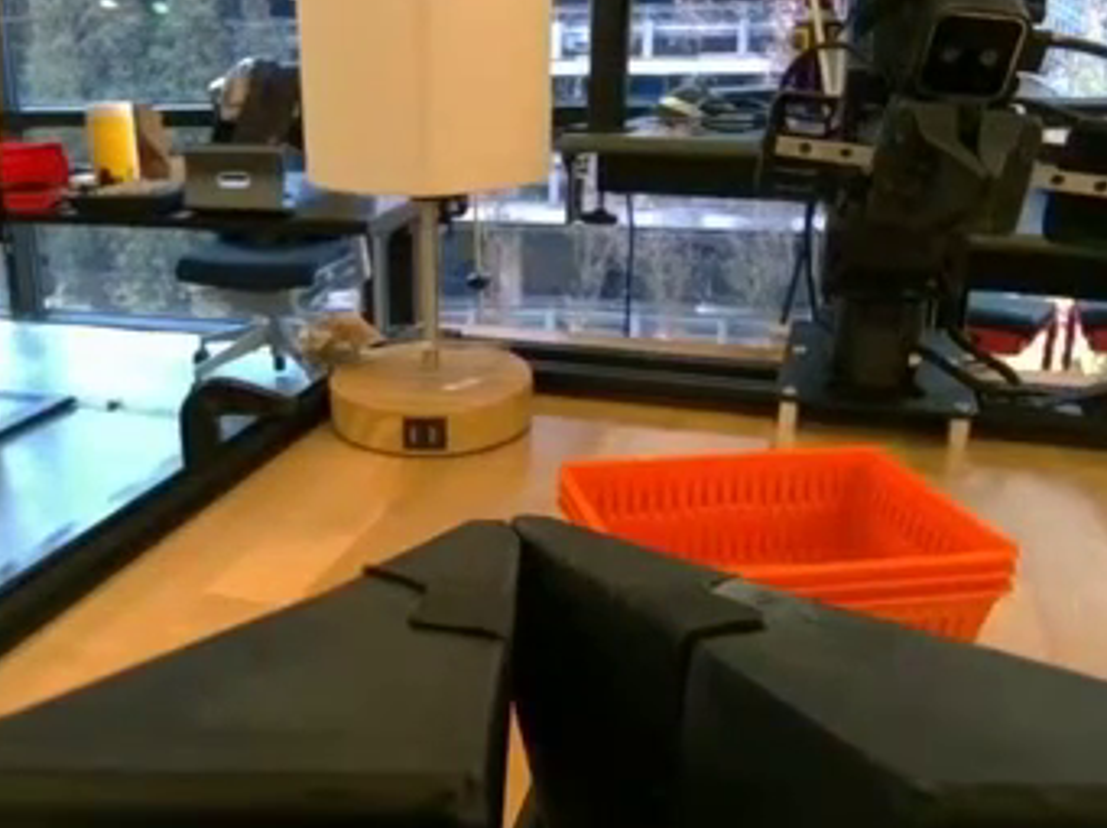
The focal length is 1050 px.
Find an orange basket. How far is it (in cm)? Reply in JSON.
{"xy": [829, 524], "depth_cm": 46.5}
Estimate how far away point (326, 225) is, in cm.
212.9
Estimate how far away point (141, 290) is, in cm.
367.1
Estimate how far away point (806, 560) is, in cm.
46.9
